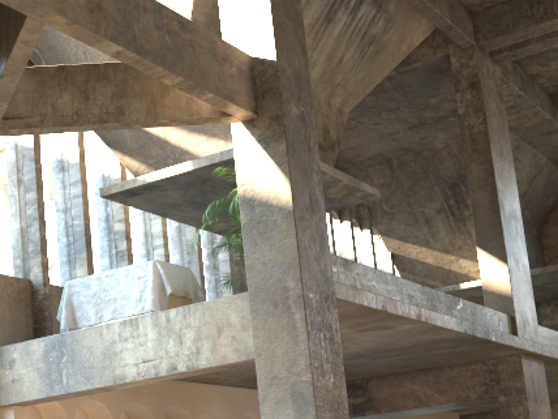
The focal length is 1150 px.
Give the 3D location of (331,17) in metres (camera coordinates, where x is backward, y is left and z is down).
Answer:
(-16.63, -0.72, -2.68)

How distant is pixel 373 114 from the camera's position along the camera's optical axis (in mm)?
21303

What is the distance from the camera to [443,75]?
19876 millimetres

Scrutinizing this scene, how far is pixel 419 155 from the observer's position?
23748mm

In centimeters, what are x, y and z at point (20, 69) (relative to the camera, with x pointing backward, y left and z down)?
(-997, 225, -121)

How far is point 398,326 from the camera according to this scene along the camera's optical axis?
45.7ft

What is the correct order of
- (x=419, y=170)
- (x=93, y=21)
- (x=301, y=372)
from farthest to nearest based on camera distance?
(x=419, y=170)
(x=301, y=372)
(x=93, y=21)

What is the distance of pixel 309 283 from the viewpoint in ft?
37.1

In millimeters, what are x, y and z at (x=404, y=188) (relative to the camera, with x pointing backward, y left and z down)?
(-24311, -2598, -408)

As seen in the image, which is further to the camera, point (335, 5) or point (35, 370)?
point (335, 5)

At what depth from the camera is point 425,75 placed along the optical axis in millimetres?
19775

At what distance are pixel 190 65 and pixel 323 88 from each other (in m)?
6.73

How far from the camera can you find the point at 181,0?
14.3m

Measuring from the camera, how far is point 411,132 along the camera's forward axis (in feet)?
73.9

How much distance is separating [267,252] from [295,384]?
1.35m

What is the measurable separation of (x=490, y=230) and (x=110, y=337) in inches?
296

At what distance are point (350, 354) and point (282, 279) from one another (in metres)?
4.74

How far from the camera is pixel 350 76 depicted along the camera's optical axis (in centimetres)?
1772

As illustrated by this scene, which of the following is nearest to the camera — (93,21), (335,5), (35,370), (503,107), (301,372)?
(93,21)

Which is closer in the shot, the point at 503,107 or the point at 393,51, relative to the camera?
the point at 393,51

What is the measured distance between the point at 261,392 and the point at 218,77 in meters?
3.08

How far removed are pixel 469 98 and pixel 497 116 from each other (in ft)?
2.17

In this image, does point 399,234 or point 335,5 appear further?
point 399,234
